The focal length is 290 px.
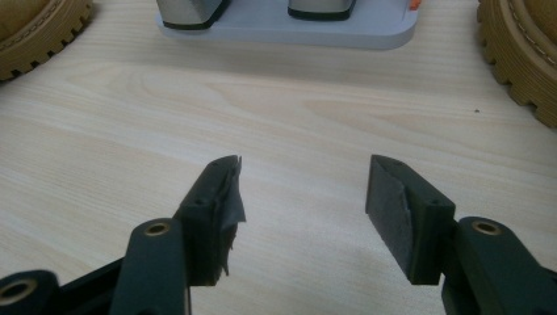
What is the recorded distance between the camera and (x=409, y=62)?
18.9 cm

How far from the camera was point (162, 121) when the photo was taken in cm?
21.5

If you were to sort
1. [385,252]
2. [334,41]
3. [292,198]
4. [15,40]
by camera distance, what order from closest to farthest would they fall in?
[385,252]
[292,198]
[334,41]
[15,40]

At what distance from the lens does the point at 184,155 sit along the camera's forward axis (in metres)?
0.193

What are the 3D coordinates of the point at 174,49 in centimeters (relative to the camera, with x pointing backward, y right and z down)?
(-26.1, -9.5, -9.9)

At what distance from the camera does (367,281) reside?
13.0 centimetres

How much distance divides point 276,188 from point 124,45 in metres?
0.232

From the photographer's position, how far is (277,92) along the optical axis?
0.668 feet

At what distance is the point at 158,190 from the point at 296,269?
102 mm

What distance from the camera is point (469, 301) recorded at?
6.2 cm

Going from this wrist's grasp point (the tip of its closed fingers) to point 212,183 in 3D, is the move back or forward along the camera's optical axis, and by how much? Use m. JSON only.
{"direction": "back", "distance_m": 0.031}

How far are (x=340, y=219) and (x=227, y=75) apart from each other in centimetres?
14.4

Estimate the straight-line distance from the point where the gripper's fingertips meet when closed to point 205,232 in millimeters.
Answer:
52

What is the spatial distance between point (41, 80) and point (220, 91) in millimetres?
203

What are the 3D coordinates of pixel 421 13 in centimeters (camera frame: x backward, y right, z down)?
(-21.1, 10.7, -10.7)

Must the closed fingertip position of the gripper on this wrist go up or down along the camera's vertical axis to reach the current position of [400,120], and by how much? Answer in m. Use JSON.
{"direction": "up", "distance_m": 0.029}

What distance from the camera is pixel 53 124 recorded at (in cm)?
24.2

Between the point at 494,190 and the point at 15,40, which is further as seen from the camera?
the point at 15,40

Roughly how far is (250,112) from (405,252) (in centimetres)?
14.6

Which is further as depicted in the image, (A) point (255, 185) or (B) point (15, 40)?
(B) point (15, 40)

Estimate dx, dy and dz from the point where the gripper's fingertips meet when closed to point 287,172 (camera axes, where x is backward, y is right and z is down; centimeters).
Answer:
(-5.7, -0.3, 0.2)

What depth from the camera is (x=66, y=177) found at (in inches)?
8.13

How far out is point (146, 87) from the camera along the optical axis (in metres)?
0.241

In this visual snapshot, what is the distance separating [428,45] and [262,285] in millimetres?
185

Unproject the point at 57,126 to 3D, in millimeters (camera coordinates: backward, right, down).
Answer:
(-239, -186, -26)

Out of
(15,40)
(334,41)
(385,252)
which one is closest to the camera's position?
(385,252)
